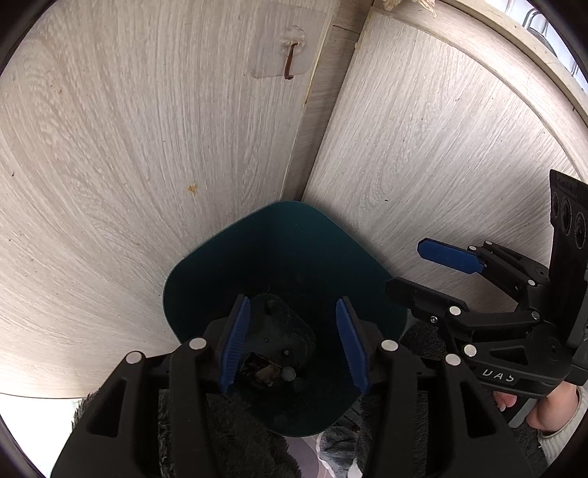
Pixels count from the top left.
Need depth of the spot at pixel (454,232) from the camera. (in m)

I'd estimate 0.191 m.

Looking at this photo, what's the depth of the spot at pixel (403,366) in m?

0.063 m, roughly.

How far are the spot at pixel (167,149) and the spot at pixel (312,298) from each other in m?

Estimated: 0.352 m.

How far away does the spot at pixel (312,298) sit from the point where this was shot in m?

I'd say 0.407 m.

I need to know which is nearer the camera, the spot at pixel (246,257) or the spot at pixel (289,305).

The spot at pixel (246,257) is closer to the camera.

